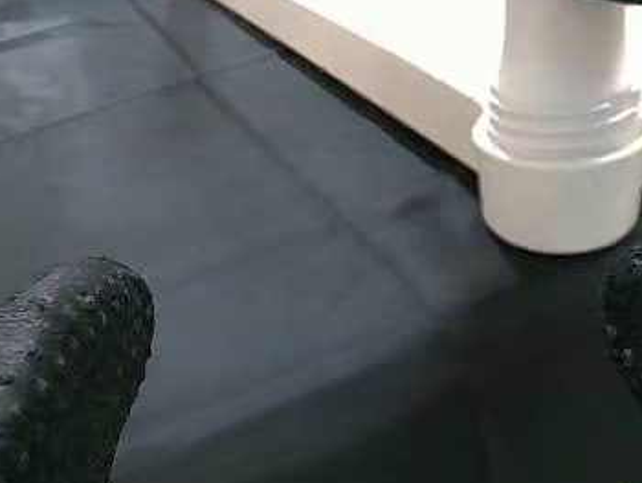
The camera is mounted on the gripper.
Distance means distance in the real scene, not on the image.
- How much is the distance from the spot at pixel (59, 458) to the spot at pixel (37, 412)? Reply in plain English.
- Measured in 3D, the distance from the spot at pixel (59, 458) to the spot at pixel (37, 412) is 5 mm.
- How far away does the socket at (564, 173) sit from the point where this was shot? Reply in plain English.
- In camera coordinates, the socket at (564, 173) has a depth of 214 mm.
- How far apart, point to point, are the spot at pixel (28, 180) and the socket at (564, 173)? Reply in plain English.
- Straight-line distance, the spot at pixel (28, 180) to the socket at (564, 173): 241 mm.
- Depth reading at the spot at pixel (37, 412)? Reply in plain English.
- The camera's distance to the spot at pixel (37, 412) comes out to 69 mm.
- Figure out the depth difference between the spot at pixel (120, 228) and the closer spot at pixel (487, 401)
Reply in plain English.
- The spot at pixel (120, 228) is farther from the camera than the spot at pixel (487, 401) by 80 mm.
- How much greater is the camera distance to the spot at pixel (362, 235) than to the spot at pixel (59, 458)? Reply in plain English.
- Along the optical axis, the spot at pixel (362, 235) is offset behind the spot at pixel (59, 458) by 191 mm.
- Is the spot at pixel (329, 226) further away from the camera than the spot at pixel (28, 180)? (yes/no)
- No
- Find the distance between the spot at pixel (329, 226) and the spot at pixel (487, 401). Reply in plain English.
- The real-world distance between the spot at pixel (329, 226) and the spot at pixel (487, 401) is approximately 87 mm.
